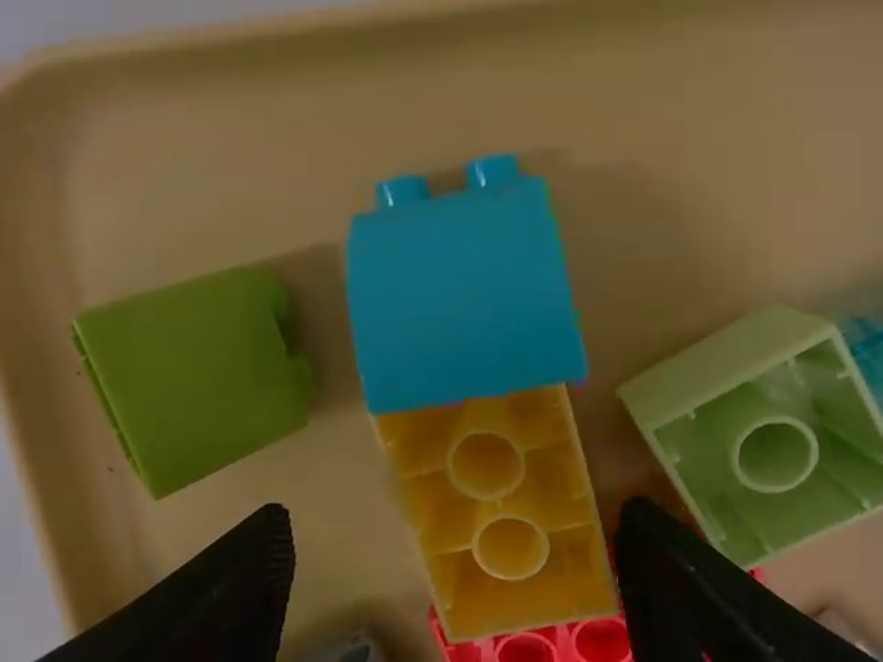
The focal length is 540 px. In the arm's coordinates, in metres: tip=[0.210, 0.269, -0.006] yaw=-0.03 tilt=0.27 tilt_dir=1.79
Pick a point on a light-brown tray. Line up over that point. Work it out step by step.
Light-brown tray: pixel (704, 137)
Spot straight below the gripper: (457, 521)
Error right in the image ≈ 0.045 m
Error up in the image ≈ 0.069 m
Image right, in the arm's axes = (cos(yaw), sin(yaw)) = (cos(-0.03), sin(-0.03)) = (1.000, -0.030)
Image up, in the arm's axes = (-sin(yaw), cos(yaw)) = (0.030, 1.000)
Move = error right · image right + error up · image up = 0.045 · (1.000, -0.030) + 0.069 · (0.030, 1.000) = (0.047, 0.068) m
Target = tip + move = (0.210, 0.269) + (0.047, 0.068) = (0.257, 0.337) m
Distance to move = √(0.047² + 0.068²) = 0.083 m
Already lined up (within 0.02 m)? 0.083 ≥ 0.02, so no
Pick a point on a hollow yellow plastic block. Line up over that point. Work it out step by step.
Hollow yellow plastic block: pixel (498, 499)
Spot straight below the gripper: (457, 521)
Error right in the image ≈ 0.007 m
Error up in the image ≈ 0.005 m
Image right, in the arm's axes = (cos(yaw), sin(yaw)) = (cos(-0.03), sin(-0.03)) = (1.000, -0.030)
Image up, in the arm's axes = (-sin(yaw), cos(yaw)) = (0.030, 1.000)
Move = error right · image right + error up · image up = 0.007 · (1.000, -0.030) + 0.005 · (0.030, 1.000) = (0.007, 0.005) m
Target = tip + move = (0.210, 0.269) + (0.007, 0.005) = (0.217, 0.274) m
Distance to move = √(0.007² + 0.005²) = 0.009 m
Already lined up (within 0.02 m)? 0.009 < 0.02, so yes
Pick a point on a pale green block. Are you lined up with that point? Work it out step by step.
Pale green block: pixel (759, 419)
Spot straight below the gripper: (457, 521)
Error right in the image ≈ 0.050 m
Error up in the image ≈ 0.022 m
Image right, in the arm's axes = (cos(yaw), sin(yaw)) = (cos(-0.03), sin(-0.03)) = (1.000, -0.030)
Image up, in the arm's axes = (-sin(yaw), cos(yaw)) = (0.030, 1.000)
Move = error right · image right + error up · image up = 0.050 · (1.000, -0.030) + 0.022 · (0.030, 1.000) = (0.051, 0.020) m
Target = tip + move = (0.210, 0.269) + (0.051, 0.020) = (0.261, 0.289) m
Distance to move = √(0.051² + 0.020²) = 0.055 m
Lined up (within 0.02 m)? 0.055 ≥ 0.02, so no
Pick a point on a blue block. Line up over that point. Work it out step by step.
Blue block: pixel (458, 288)
Spot straight below the gripper: (457, 521)
Error right in the image ≈ 0.001 m
Error up in the image ≈ 0.044 m
Image right, in the arm's axes = (cos(yaw), sin(yaw)) = (cos(-0.03), sin(-0.03)) = (1.000, -0.030)
Image up, in the arm's axes = (-sin(yaw), cos(yaw)) = (0.030, 1.000)
Move = error right · image right + error up · image up = 0.001 · (1.000, -0.030) + 0.044 · (0.030, 1.000) = (0.002, 0.044) m
Target = tip + move = (0.210, 0.269) + (0.002, 0.044) = (0.212, 0.313) m
Distance to move = √(0.002² + 0.044²) = 0.044 m
Already lined up (within 0.02 m)? 0.044 ≥ 0.02, so no
